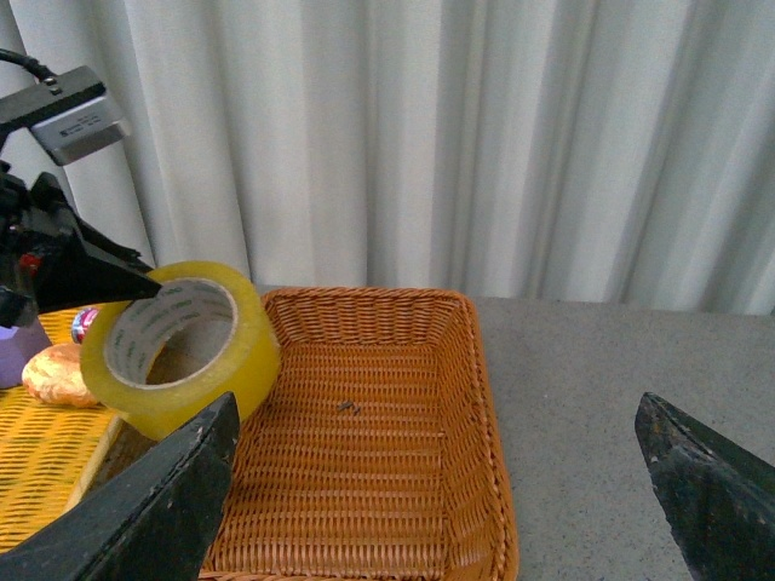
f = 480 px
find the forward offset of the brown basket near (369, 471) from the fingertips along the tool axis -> 0.204 meters
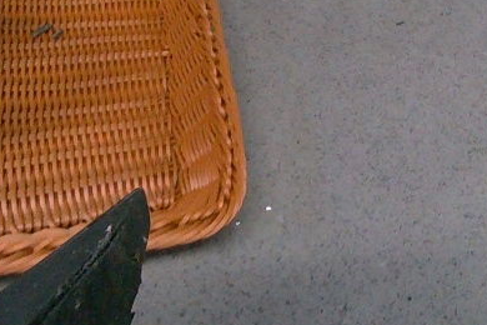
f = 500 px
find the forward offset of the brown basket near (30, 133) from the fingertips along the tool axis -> 0.199 meters
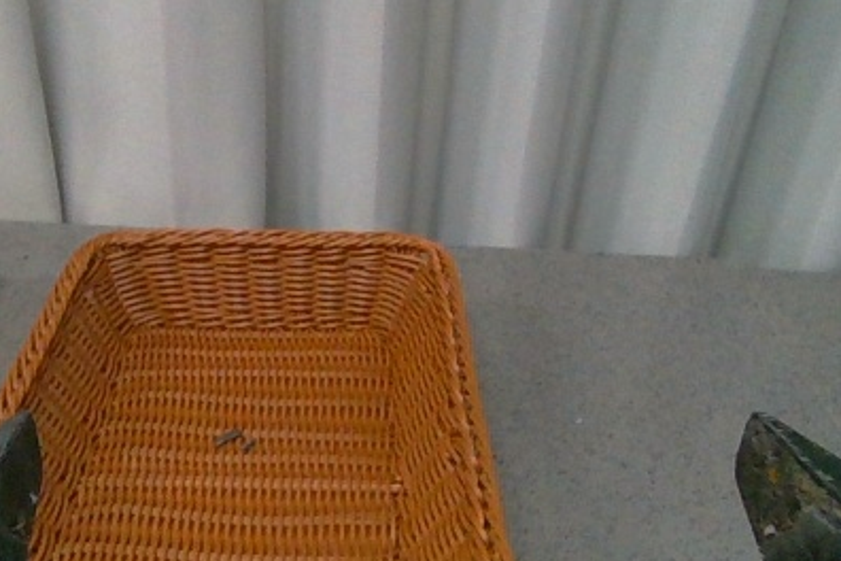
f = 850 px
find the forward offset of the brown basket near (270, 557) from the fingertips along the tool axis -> 0.201 meters
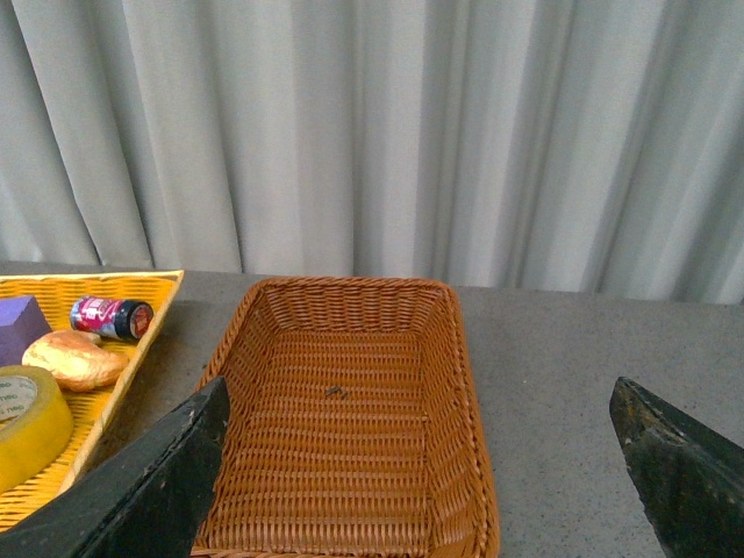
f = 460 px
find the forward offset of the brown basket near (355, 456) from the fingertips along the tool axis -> 0.200 meters
